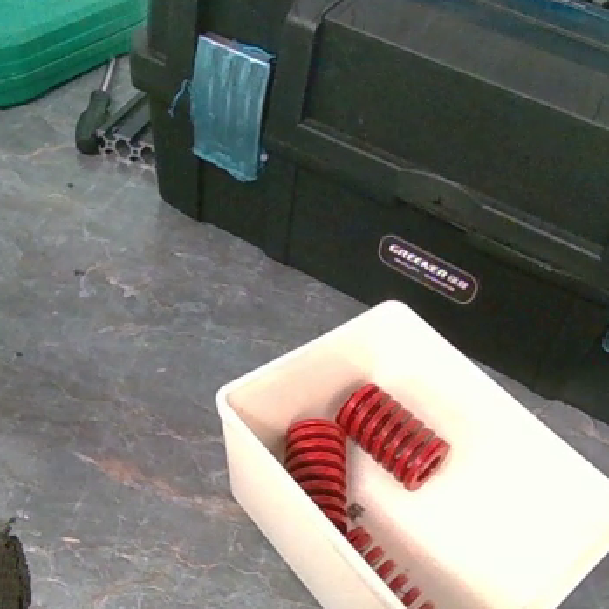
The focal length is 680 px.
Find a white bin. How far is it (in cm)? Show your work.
Position in the image: (503, 533)
Endpoints: (309, 587), (495, 383)
Apparent size = sqrt((495 - 309)^2 + (587 - 383)^2) = 276 px
True size ≈ 11.9 cm
Distance from the camera = focal length * true size / apparent size = 680 * 11.9 / 276 = 29.3 cm
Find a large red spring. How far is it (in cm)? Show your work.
Position in the image: (402, 444)
Endpoints: (349, 398), (433, 471)
Apparent size = sqrt((433 - 349)^2 + (471 - 398)^2) = 111 px
True size ≈ 5.4 cm
Distance from the camera = focal length * true size / apparent size = 680 * 5.4 / 111 = 33.1 cm
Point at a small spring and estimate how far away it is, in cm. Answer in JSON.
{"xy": [316, 440], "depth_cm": 31.2}
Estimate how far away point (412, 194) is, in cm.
34.2
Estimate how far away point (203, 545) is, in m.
0.303
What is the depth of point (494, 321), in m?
0.375
